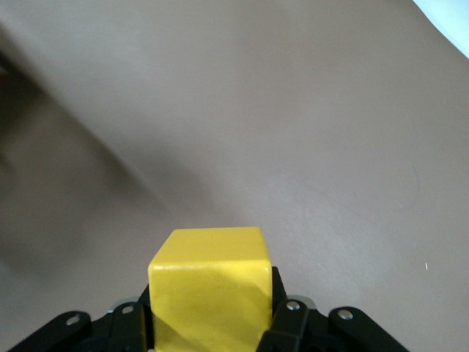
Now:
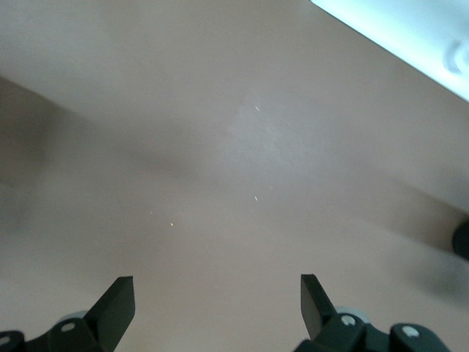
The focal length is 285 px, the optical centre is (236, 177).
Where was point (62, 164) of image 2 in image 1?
[97, 263]
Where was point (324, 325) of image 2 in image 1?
on the gripper
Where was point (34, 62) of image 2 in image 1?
[119, 105]
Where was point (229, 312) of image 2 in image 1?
out of view
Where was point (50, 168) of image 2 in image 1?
[77, 263]
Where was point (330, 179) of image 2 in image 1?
out of view
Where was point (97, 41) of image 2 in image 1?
[219, 101]
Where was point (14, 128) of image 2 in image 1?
[50, 188]
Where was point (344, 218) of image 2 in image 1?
out of view
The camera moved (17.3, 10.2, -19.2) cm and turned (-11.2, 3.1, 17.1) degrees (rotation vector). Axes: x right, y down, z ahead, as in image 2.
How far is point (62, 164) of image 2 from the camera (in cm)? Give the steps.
Same point in image 1: (97, 263)
Lens distortion: small
With the camera's turn undone = (97, 263) rotated by (11.2, -3.1, -17.1) degrees = (108, 245)
Parallax in y = 245 - 164 = 81 px
Pixels from centre = 245 - 177 = 68 px
Depth = (focal length × move down - pixels from centre × move ahead) / parallax = (285 × 10.2 - 68 × (-19.2)) / 81 = (2907 - (-1305.6)) / 81 = 4212.6 / 81 = 52.0 cm
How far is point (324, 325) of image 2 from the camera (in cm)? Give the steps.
Same point in image 1: it moves with the camera, so can't triangulate
Depth ≈ 11.2 cm
